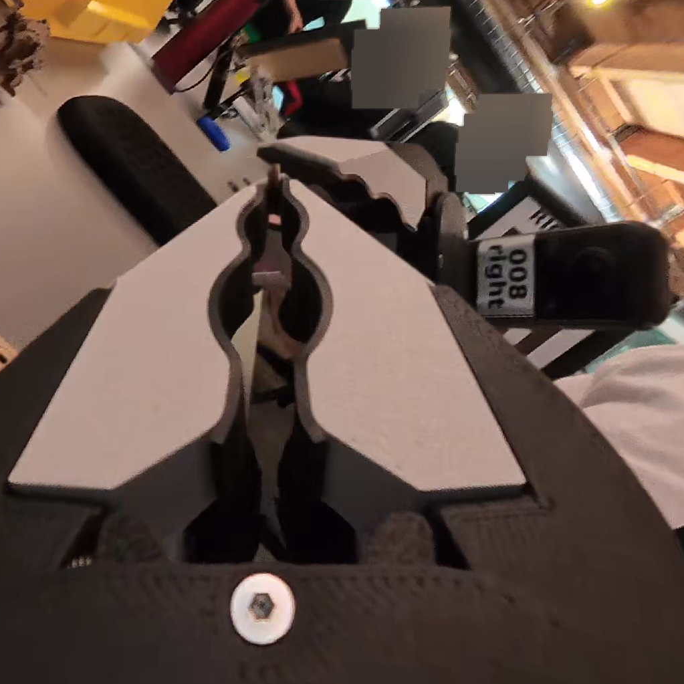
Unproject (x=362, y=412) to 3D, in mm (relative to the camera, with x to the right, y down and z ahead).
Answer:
(2, 8, 77)

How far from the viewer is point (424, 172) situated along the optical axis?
231 mm

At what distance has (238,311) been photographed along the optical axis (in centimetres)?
10.6

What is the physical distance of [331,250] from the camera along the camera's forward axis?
0.340 feet

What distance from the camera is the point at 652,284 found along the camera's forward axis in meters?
0.230

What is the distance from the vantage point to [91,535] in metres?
0.063

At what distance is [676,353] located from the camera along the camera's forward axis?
393 millimetres

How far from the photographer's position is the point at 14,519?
0.206 feet

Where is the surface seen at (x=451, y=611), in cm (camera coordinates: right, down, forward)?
(0.9, 2.4, 5.8)

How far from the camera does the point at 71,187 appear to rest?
296mm

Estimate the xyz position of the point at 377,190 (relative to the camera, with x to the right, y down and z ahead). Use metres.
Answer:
(0.012, -0.056, 0.189)

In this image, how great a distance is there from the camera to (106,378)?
7.7 cm
